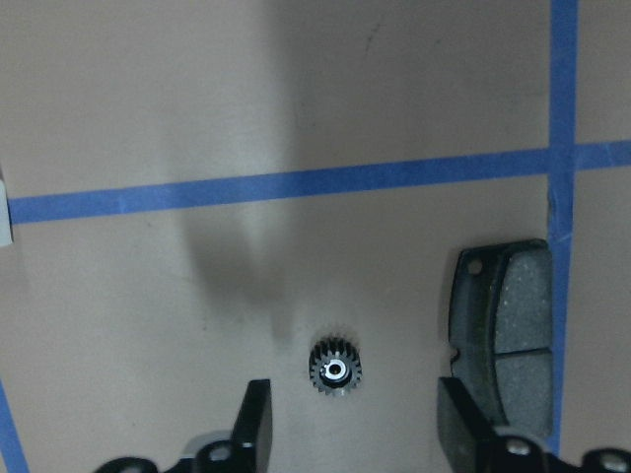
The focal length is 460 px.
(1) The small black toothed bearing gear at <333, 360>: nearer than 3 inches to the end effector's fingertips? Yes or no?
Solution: Yes
